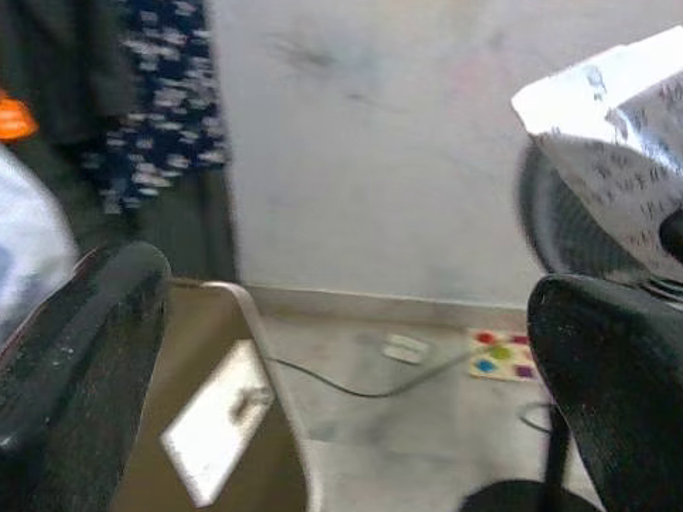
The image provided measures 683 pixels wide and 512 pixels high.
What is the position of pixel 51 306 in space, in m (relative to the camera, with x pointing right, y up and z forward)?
(-0.036, -0.006, 0.070)

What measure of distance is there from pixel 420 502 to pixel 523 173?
26.49 inches

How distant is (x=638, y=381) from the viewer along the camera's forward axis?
0.074 m

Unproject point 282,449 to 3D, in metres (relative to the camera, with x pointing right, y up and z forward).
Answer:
(-0.043, -0.139, 0.416)

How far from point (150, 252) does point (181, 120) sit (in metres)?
1.120

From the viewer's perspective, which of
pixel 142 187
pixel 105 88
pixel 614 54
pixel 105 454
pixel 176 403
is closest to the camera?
pixel 105 454

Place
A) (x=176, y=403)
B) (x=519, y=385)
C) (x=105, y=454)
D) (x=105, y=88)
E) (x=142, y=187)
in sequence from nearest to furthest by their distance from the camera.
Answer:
(x=105, y=454) → (x=176, y=403) → (x=105, y=88) → (x=142, y=187) → (x=519, y=385)

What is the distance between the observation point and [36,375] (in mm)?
59

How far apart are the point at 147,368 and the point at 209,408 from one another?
10.45 inches

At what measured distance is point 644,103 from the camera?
202 mm

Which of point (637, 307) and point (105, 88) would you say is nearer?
point (637, 307)

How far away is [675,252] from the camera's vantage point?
0.204m

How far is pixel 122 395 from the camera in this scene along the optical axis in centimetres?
7.8

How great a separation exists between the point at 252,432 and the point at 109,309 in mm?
328

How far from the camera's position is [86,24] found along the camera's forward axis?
806 millimetres

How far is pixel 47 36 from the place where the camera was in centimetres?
80.5

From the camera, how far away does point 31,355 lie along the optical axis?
61 millimetres

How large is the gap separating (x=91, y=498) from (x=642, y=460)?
6.8 centimetres

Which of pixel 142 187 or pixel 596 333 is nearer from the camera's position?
pixel 596 333

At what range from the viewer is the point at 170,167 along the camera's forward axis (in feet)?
3.713

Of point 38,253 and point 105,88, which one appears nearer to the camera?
point 38,253

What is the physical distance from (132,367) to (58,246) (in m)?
0.371

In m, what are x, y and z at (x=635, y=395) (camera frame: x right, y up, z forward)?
(0.037, -0.018, 0.075)
